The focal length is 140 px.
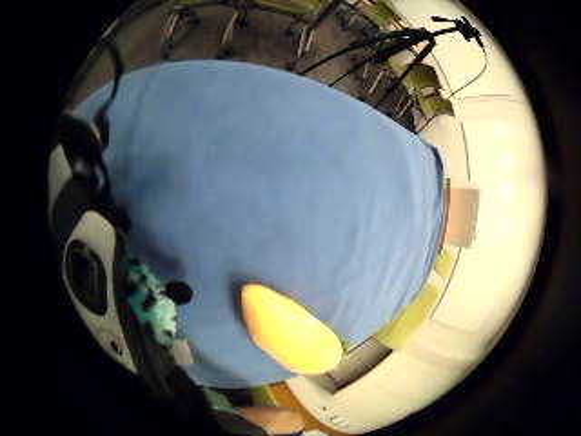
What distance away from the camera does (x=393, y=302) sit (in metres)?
0.211
